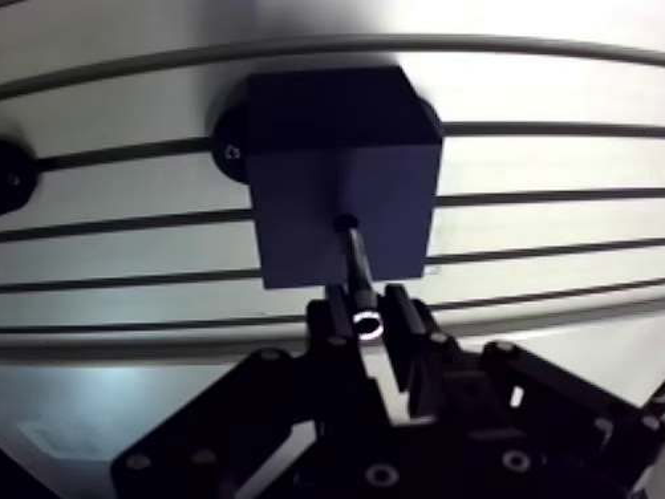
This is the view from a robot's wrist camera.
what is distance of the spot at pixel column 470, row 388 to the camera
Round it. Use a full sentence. Along the camera's viewing axis, the spot at pixel column 470, row 388 is 11 cm out.
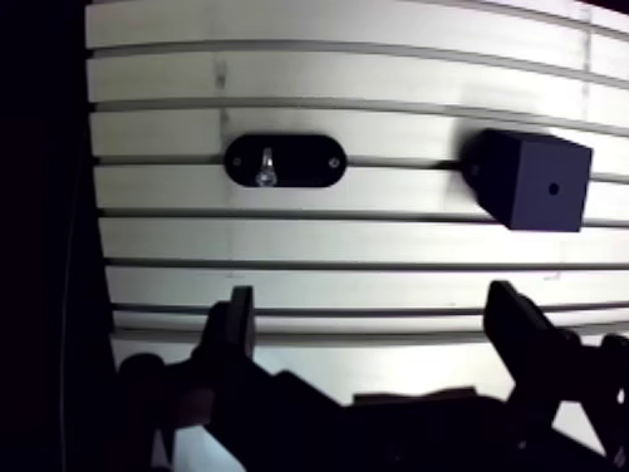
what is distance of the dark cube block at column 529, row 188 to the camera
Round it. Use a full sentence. Along the camera's viewing axis, the dark cube block at column 529, row 188 is 36 cm out.
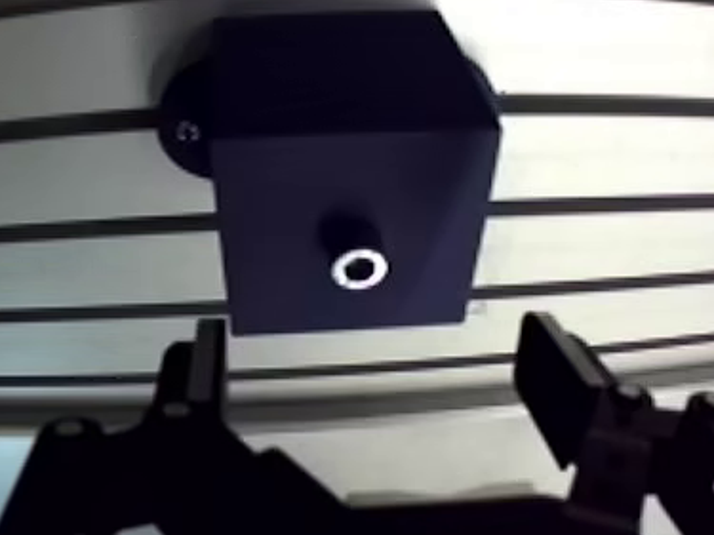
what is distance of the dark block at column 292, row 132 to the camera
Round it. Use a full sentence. Along the camera's viewing axis, the dark block at column 292, row 132 is 18 cm out.
